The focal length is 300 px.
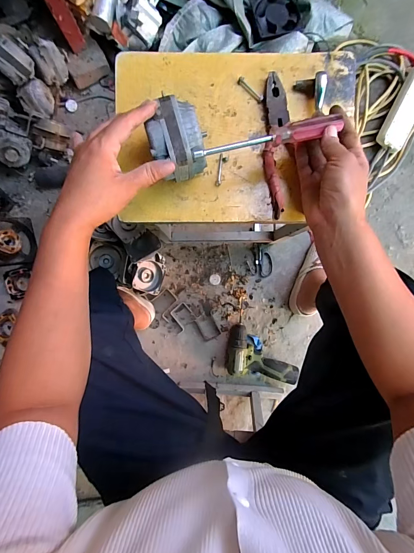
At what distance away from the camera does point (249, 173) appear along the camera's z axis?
42.4cm

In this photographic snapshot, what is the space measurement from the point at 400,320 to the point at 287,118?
0.294 metres

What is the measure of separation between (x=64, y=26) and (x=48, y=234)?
2.300 feet

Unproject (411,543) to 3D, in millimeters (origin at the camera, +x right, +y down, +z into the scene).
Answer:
(135, 176, 198)

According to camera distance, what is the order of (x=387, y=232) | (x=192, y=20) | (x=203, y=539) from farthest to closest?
1. (x=387, y=232)
2. (x=192, y=20)
3. (x=203, y=539)

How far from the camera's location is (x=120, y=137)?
31.1 cm

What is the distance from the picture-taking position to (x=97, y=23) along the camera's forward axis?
0.736 m

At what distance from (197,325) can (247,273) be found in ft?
0.668

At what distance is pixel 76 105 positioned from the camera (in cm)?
84.1

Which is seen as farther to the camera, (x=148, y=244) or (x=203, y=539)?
(x=148, y=244)

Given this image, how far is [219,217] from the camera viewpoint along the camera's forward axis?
422 mm

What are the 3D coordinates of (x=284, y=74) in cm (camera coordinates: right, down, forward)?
(10.9, -28.3, 42.2)

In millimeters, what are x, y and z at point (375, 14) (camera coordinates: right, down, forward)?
(514, -801, 920)

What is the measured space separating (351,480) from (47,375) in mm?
396

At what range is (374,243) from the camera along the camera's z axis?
1.017ft

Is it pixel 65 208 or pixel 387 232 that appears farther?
pixel 387 232

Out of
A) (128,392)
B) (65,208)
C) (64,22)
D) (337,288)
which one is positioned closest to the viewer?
(65,208)

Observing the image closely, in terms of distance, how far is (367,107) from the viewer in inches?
32.37

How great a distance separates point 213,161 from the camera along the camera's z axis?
1.386 ft

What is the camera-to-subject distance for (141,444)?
0.451 metres

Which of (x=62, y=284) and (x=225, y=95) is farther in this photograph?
(x=225, y=95)

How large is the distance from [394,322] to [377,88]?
0.882 meters

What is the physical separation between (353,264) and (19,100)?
87.9 cm
